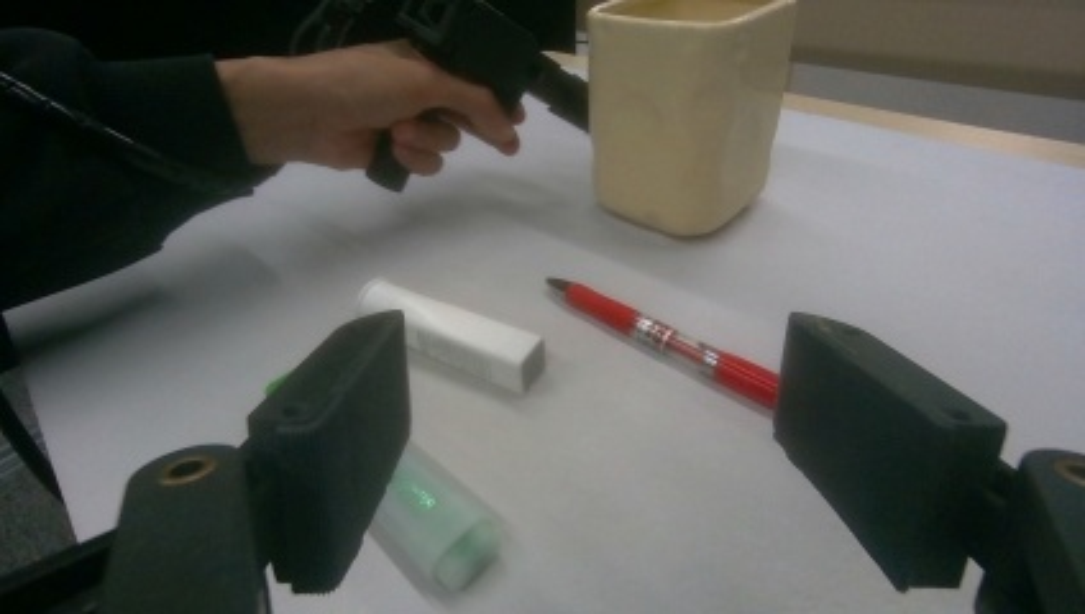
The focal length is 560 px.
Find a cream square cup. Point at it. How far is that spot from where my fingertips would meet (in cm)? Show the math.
Where the fingertips would meet: pixel (585, 339), depth ≈ 11.2 cm
Cream square cup: pixel (687, 116), depth ≈ 26.0 cm
Forward = object depth - fingertip depth = 26.0 - 11.2 = 14.8 cm
Right of the fingertips ≈ 5.9 cm
Down from the fingertips ≈ -9.6 cm
Total distance = √(forward² + right² + down²) = √(14.8² + 5.9² + (-9.6)²) = 18.6 cm
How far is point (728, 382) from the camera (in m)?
0.22
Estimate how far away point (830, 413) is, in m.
0.08
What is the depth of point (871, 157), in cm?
37.1
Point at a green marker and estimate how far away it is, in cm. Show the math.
Position in the image: (436, 520)
Edge pixels: (399, 564), (466, 486)
Apparent span = √((466 - 399)² + (564 - 486)²) = 103 px
Actual span ≈ 3.2 cm
Depth = focal length · actual span / apparent span = 560 · 3.2 / 103 = 17.4 cm
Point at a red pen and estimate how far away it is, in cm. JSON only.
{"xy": [666, 338], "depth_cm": 23.6}
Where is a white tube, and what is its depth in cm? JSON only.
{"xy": [449, 336], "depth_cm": 23.6}
